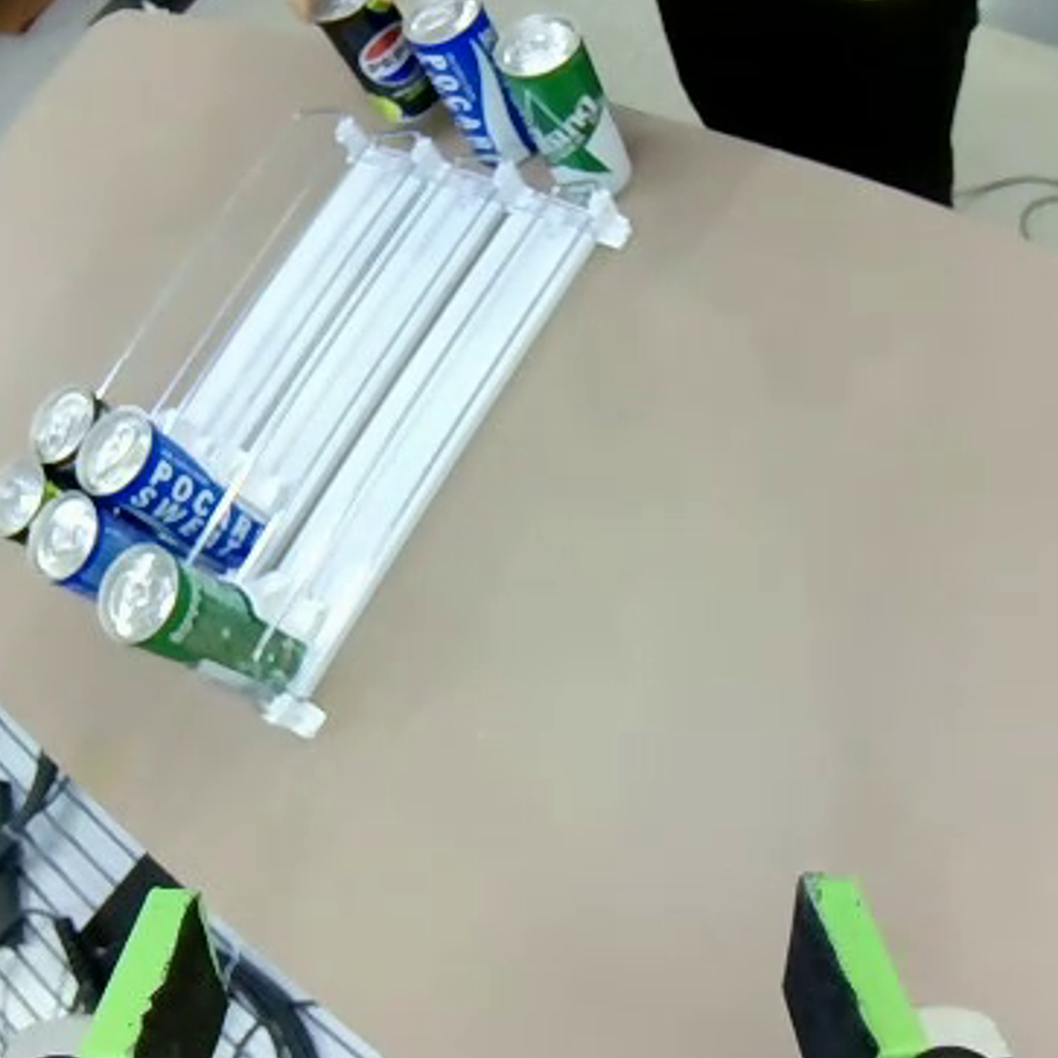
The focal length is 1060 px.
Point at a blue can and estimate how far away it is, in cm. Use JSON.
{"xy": [74, 543], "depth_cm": 54.1}
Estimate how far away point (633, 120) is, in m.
0.69
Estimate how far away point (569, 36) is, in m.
0.56
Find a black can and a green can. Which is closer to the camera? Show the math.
Black can: at (359, 21), depth ≈ 61.0 cm
Green can: at (170, 610), depth ≈ 50.9 cm
Compare the depths: 50.9 < 61.0
Closer to the camera: green can
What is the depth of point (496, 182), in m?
0.68
